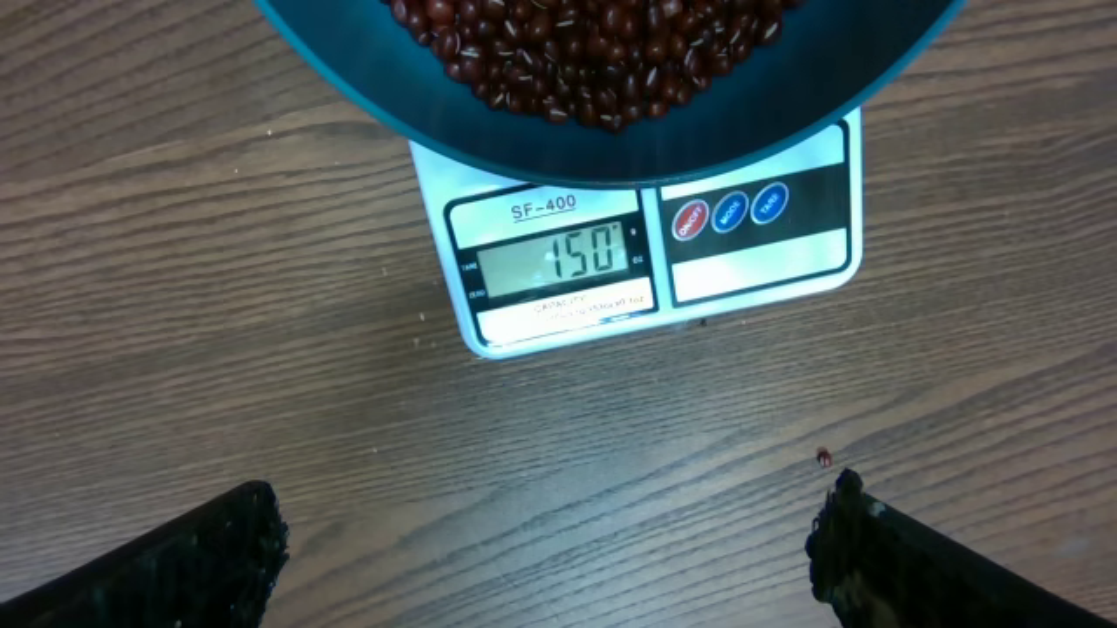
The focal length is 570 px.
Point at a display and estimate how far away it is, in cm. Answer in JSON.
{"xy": [580, 253], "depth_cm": 20.5}
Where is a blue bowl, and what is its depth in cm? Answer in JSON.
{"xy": [850, 42], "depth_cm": 13.3}
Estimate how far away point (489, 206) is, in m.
0.197
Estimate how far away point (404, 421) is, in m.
0.236
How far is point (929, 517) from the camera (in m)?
0.254
